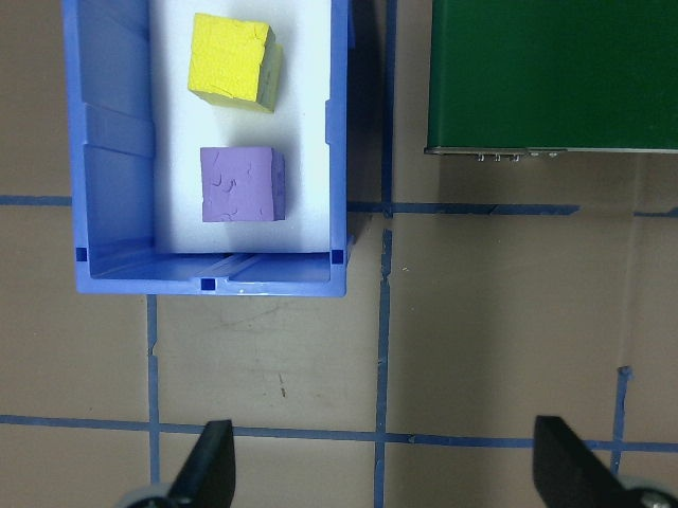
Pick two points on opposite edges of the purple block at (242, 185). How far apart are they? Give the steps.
True span ≈ 5.9 cm
Endpoints: (242, 147), (243, 221)
Span in the image = sqrt((243 - 242)^2 + (221 - 147)^2) = 74 px
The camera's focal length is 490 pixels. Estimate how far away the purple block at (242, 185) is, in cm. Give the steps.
Depth = focal length * true span / span in the image = 490 * 5.9 / 74 = 39.1 cm
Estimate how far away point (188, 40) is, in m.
0.443
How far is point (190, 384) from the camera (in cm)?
51.6
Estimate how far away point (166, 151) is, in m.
0.453
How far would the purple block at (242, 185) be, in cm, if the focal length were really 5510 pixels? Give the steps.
Depth = focal length * true span / span in the image = 5510 * 5.9 / 74 = 439.3 cm
